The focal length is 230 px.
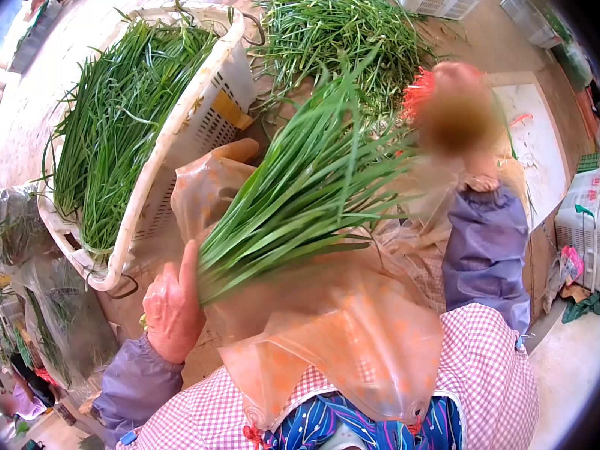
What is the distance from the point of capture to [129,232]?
34.1 cm

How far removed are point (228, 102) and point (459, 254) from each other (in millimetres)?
558

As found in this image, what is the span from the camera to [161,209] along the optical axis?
1.488ft

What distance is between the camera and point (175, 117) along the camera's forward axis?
1.042ft

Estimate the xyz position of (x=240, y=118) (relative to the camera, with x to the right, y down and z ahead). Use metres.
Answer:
(-0.167, -0.308, 0.597)

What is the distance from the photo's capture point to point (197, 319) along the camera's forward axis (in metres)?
0.25

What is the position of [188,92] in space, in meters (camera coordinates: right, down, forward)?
(-0.185, -0.228, 0.310)

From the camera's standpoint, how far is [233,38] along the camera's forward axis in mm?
302

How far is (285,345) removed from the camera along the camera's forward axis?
0.538 feet

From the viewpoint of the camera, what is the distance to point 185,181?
0.28 meters

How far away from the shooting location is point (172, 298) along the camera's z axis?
0.756ft

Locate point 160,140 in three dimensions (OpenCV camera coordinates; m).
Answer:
(-0.235, -0.146, 0.320)

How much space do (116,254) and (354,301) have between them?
43.0 cm

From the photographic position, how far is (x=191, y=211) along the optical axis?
0.28 meters

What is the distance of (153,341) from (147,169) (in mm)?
278

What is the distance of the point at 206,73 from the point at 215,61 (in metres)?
0.03
